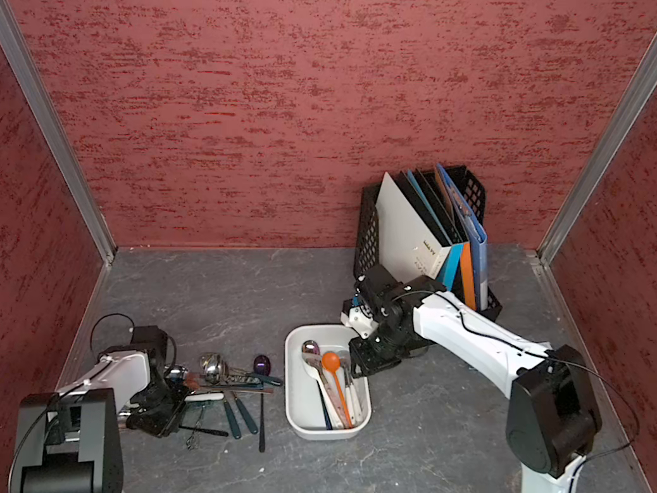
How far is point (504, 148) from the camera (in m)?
1.031
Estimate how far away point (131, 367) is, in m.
0.639
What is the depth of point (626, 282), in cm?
96.8
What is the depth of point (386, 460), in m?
0.881
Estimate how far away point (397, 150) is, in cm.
103.1
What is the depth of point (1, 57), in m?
0.840
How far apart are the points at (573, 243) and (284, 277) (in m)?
0.739
